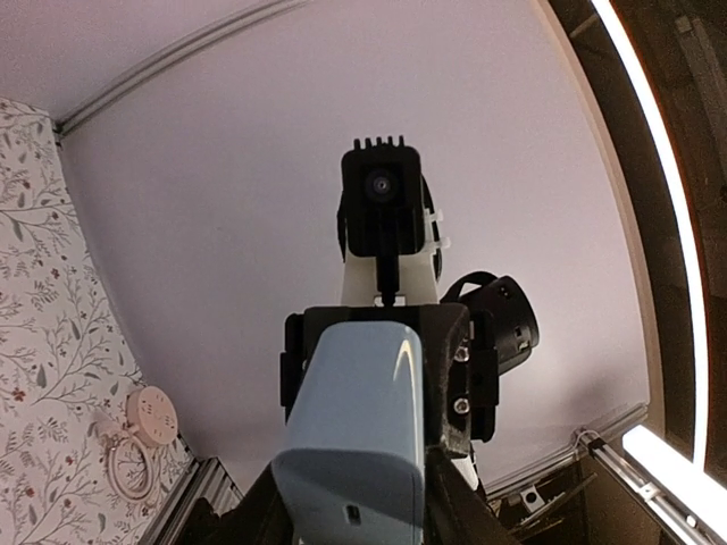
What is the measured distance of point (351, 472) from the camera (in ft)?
0.194

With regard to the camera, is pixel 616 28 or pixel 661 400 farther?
pixel 661 400

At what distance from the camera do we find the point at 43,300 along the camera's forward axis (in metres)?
0.420

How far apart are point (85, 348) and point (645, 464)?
35.83 inches

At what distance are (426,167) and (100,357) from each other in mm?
616

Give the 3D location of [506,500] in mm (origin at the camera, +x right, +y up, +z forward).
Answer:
(312, -500, 686)

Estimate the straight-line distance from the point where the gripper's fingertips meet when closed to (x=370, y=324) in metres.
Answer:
0.039

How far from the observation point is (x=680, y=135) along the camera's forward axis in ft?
5.895

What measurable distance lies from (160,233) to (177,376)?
0.272m

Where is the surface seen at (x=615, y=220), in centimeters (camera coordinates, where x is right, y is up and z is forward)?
(50.1, 9.0, 64.6)

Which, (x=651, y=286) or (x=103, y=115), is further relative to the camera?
(x=651, y=286)

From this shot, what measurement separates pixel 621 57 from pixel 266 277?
189.5 centimetres

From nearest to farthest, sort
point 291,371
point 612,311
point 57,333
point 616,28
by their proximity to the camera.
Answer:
point 291,371, point 57,333, point 612,311, point 616,28

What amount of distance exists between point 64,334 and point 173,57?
1.658ft

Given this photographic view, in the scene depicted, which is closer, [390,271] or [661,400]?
[390,271]

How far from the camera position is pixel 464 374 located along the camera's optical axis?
0.147m

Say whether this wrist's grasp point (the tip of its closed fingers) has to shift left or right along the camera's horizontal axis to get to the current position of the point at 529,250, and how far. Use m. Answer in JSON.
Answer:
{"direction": "right", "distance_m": 0.304}

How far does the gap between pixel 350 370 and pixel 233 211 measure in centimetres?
60.8

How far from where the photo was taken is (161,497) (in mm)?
482

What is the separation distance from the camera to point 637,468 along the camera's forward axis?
488mm

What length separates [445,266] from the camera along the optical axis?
65.2 cm

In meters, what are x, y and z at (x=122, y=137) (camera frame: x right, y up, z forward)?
(-0.451, 0.244, 0.613)

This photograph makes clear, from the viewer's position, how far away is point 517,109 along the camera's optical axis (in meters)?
0.621

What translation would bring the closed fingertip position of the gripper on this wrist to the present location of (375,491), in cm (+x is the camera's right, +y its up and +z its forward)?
(0.2, 1.3, -3.2)

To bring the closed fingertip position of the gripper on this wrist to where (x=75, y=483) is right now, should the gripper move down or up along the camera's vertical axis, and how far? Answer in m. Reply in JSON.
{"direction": "down", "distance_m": 0.218}

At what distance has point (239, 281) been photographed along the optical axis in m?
0.649

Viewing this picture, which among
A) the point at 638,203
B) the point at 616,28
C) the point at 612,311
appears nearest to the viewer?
the point at 612,311
